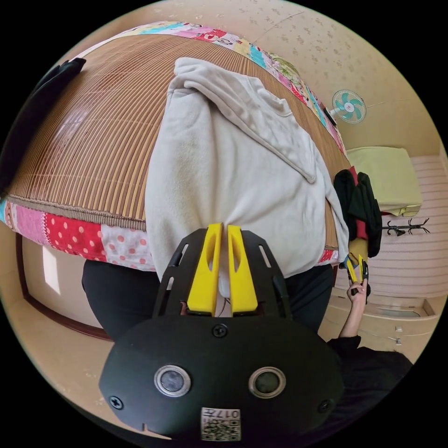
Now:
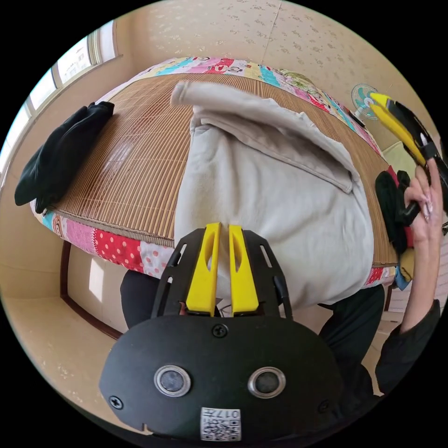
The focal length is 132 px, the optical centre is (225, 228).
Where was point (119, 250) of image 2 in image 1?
[75, 238]
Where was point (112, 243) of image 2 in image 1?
[66, 230]
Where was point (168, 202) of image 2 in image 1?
[135, 174]
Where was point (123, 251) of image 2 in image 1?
[81, 239]
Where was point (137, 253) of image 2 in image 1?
[98, 240]
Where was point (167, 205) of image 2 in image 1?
[133, 178]
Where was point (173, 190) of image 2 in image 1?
[141, 159]
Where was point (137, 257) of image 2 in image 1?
[98, 244]
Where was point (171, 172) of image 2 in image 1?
[139, 137]
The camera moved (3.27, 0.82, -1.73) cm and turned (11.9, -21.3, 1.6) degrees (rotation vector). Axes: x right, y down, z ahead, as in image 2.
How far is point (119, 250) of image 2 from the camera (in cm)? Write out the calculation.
Match in image 1: (75, 238)
Lens distortion: too large to triangulate
Estimated depth ≈ 17.4 cm
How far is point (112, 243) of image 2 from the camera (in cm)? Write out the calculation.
Match in image 1: (66, 230)
Lens distortion: too large to triangulate
Estimated depth ≈ 17.2 cm
